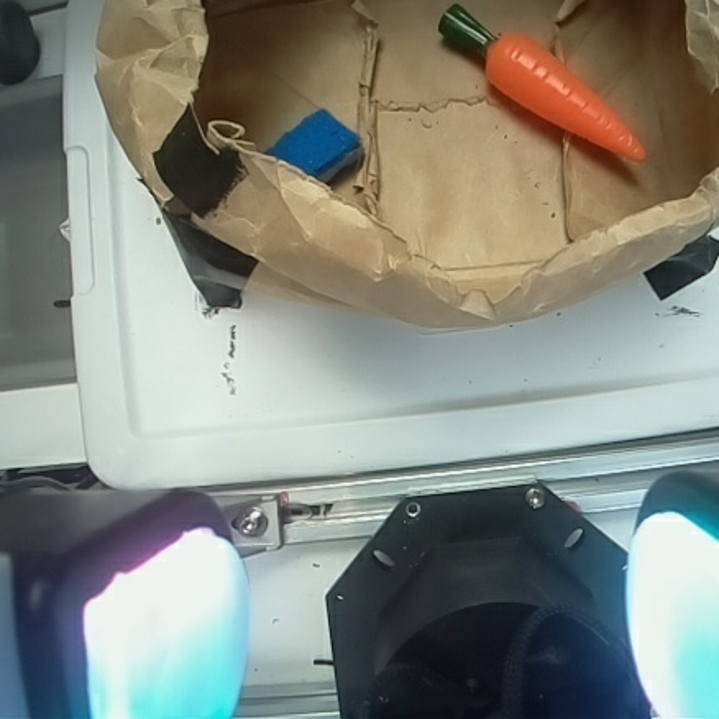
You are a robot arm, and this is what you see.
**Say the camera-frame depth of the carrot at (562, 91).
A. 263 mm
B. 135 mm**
A

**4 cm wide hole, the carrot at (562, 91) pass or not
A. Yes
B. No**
A

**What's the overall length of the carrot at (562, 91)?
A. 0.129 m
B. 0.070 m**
A

